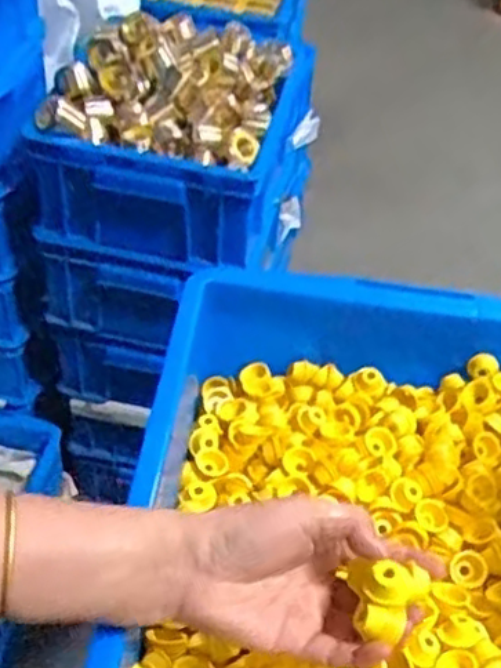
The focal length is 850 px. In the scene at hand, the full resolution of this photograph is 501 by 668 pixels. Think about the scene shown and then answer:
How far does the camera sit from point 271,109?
105.2 centimetres

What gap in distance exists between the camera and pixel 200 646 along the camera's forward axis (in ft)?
1.537

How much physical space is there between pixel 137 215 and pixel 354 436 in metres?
0.435

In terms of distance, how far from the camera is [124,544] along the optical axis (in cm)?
39.0

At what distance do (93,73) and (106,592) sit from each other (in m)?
0.758

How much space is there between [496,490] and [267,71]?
2.199 feet

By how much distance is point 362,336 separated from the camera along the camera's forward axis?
2.232 ft

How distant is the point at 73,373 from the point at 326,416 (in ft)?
1.857

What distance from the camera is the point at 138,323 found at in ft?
3.495

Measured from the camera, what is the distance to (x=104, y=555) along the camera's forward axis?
38.6 cm

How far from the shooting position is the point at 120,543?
389mm

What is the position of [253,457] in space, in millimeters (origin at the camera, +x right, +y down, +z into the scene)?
(2, 92, 622)

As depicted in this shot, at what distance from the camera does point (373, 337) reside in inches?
26.80

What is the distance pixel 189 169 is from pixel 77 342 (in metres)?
0.298

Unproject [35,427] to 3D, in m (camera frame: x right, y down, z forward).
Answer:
(-0.299, 0.133, 1.192)

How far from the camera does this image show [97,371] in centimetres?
112.7

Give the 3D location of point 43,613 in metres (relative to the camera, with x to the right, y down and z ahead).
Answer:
(-0.096, 0.128, 0.377)

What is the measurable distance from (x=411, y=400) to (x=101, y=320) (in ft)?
1.678
